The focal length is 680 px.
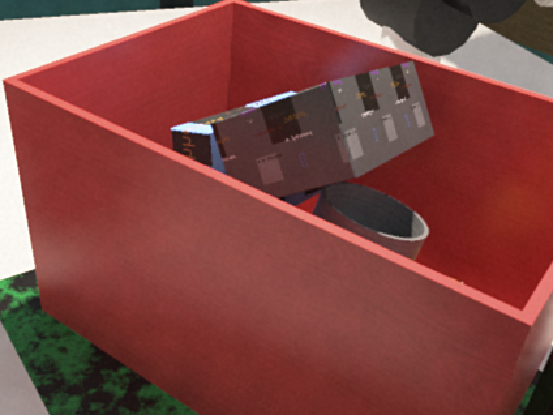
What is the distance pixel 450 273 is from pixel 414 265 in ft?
1.038

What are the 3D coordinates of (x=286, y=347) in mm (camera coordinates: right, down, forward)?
(6, 88, 424)

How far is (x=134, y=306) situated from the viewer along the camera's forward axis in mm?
509

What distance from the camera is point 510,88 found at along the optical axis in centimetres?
53.3

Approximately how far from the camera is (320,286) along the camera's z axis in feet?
1.255

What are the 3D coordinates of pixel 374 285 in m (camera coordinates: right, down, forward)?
(0.052, 0.041, 0.358)

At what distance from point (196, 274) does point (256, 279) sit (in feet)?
0.172

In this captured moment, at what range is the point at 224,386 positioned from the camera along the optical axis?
0.485 m

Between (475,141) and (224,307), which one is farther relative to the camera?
(475,141)

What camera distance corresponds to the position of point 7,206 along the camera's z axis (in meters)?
0.728

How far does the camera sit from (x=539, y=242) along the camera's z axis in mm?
574

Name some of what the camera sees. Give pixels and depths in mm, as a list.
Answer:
- box (325, 132): 427 mm

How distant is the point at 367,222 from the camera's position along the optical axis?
54.6 centimetres

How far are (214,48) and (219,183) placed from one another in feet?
0.976

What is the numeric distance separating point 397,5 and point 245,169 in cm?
43.1

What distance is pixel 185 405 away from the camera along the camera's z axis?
52.9cm

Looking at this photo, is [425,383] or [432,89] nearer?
[425,383]

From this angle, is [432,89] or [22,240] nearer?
[432,89]
